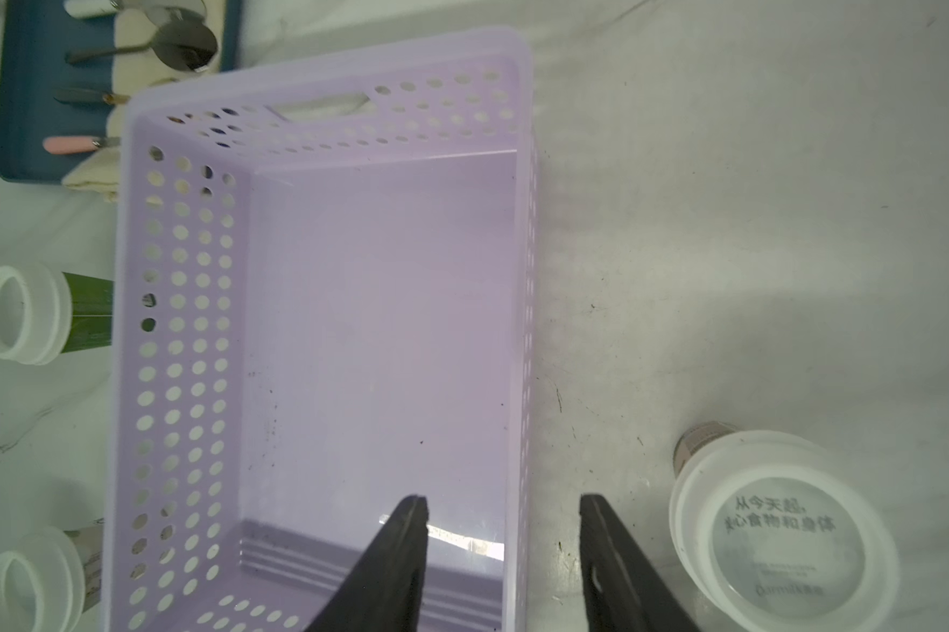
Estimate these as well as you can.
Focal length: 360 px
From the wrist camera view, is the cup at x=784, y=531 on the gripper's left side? No.
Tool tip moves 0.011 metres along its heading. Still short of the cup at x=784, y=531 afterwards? Yes.
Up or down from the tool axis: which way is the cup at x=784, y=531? Down.
